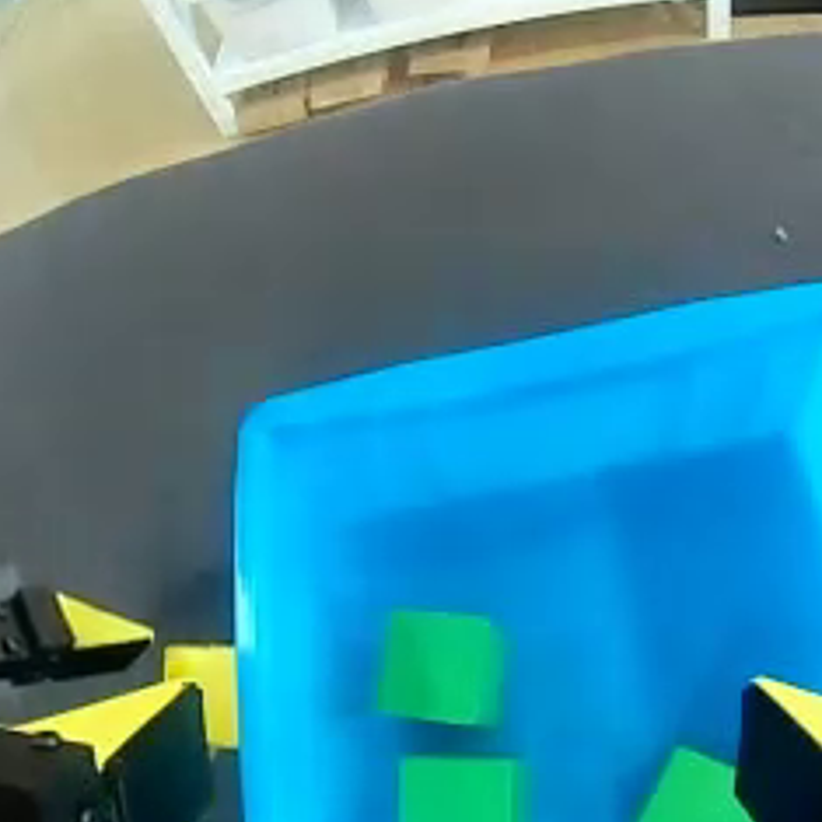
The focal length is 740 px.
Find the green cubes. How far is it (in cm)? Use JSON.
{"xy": [449, 662], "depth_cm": 19.0}
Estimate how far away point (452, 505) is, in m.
0.238
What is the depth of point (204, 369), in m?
0.294
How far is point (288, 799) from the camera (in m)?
0.158
